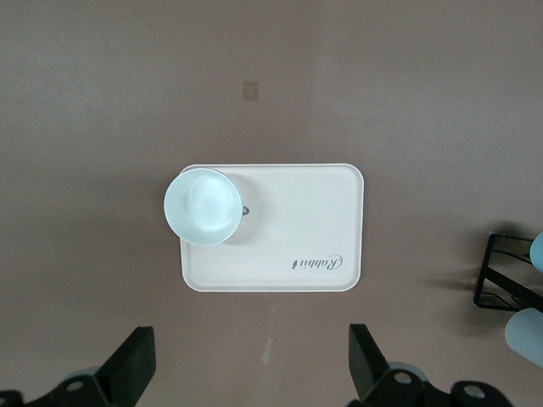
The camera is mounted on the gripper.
### how far between the surface at (352, 292) and the surface at (381, 311)
roughly 6.5 cm

### What distance is the surface at (352, 292) from the camera at?
roughly 57.8 cm

### I'd like to know the distance between the surface at (188, 271) and the surface at (359, 154).
roughly 35.3 cm

### i need the depth for the surface at (381, 311)
roughly 58.4 cm

### Tell me the distance from the viewpoint to the surface at (80, 366).
roughly 61.4 cm

### Please estimate how far the surface at (80, 366) lies from the surface at (470, 52).
roughly 86.8 cm

### Can you tell how far the surface at (359, 154) is from the camera?
roughly 53.7 cm

